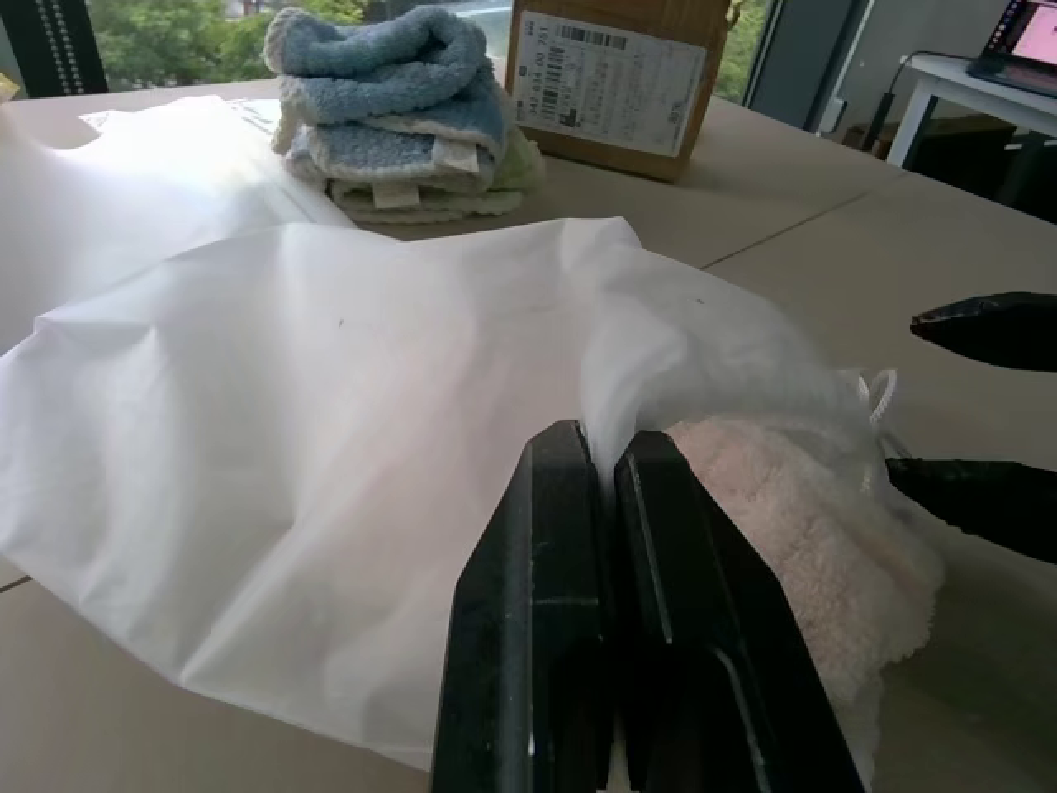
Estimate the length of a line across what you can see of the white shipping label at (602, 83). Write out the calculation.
Physical size ≈ 12.2 cm
Opposite edges: (517, 65), (693, 103)
Size in the image = √((693 − 517)² + (103 − 65)²) = 180 px
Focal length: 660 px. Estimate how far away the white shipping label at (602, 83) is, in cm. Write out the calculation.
Depth = focal length × physical size / size in the image = 660 × 12.2 / 180 = 44.7 cm
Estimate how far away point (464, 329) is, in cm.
13.6
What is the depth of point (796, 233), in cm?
42.9
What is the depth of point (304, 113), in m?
0.335
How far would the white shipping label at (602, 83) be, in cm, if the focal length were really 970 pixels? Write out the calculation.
Depth = focal length × physical size / size in the image = 970 × 12.2 / 180 = 65.7 cm
